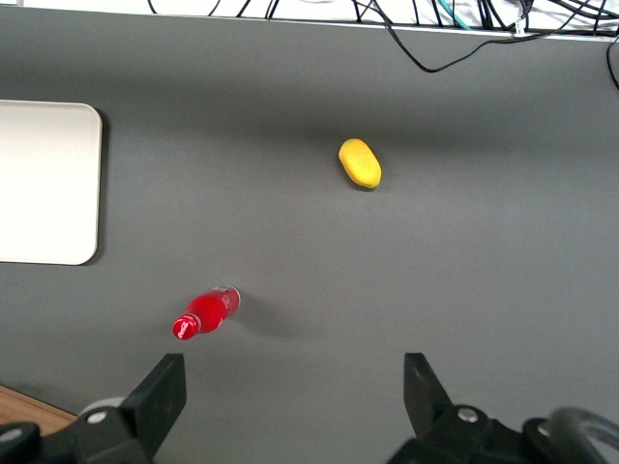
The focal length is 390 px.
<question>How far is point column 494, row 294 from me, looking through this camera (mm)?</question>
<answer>633 mm</answer>
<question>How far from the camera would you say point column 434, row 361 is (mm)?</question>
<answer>643 mm</answer>
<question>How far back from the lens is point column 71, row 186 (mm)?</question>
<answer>640 mm</answer>
